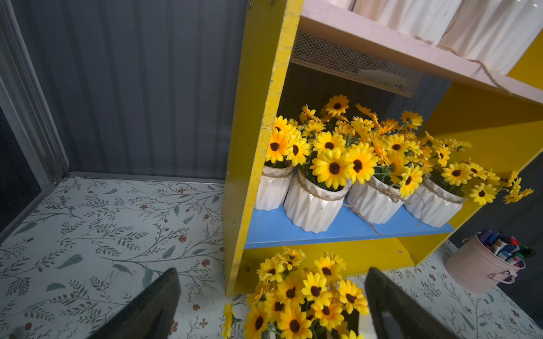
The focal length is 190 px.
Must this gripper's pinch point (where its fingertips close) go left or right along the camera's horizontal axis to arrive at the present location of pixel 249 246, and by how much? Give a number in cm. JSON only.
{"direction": "left", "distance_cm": 3.3}

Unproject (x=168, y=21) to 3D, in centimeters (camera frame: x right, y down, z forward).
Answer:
(-20.7, -28.0, 38.2)

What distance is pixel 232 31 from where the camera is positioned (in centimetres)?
41.3

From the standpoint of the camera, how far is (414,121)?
352 millimetres

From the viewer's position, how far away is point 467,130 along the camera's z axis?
421 mm

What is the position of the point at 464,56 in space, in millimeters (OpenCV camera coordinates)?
(222, -122, 218)

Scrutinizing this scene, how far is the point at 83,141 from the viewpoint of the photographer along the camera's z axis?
46.9cm

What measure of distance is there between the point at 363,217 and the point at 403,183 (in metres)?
0.170

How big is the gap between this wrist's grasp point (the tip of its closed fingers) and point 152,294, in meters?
0.052

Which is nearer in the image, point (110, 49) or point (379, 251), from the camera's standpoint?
point (110, 49)

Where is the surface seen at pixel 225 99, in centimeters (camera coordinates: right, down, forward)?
(-11.9, -16.7, 48.8)

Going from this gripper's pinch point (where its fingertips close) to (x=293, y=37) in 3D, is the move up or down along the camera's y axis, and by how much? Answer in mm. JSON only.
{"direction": "up", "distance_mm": 144}

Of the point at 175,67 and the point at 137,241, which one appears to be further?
the point at 175,67

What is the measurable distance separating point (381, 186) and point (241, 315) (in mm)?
325

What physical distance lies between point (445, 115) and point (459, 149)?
0.110 m

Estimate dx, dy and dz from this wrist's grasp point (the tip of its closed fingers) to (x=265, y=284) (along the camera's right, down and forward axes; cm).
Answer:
(-0.7, 8.2, 13.8)

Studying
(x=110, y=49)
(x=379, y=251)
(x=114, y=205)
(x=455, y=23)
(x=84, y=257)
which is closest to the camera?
(x=455, y=23)

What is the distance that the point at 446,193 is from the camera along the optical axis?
38.4cm

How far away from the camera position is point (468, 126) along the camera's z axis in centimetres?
41.8

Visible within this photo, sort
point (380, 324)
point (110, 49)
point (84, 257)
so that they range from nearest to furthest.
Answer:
point (380, 324) < point (84, 257) < point (110, 49)

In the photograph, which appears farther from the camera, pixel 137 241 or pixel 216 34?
pixel 216 34

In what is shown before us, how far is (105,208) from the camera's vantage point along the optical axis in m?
0.417

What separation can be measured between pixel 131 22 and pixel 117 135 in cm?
24.5

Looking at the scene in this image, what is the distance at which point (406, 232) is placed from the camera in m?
0.379

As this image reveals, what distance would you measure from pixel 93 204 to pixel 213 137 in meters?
0.301

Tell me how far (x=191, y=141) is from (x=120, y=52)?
22.5 cm

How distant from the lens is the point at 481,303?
46.6cm
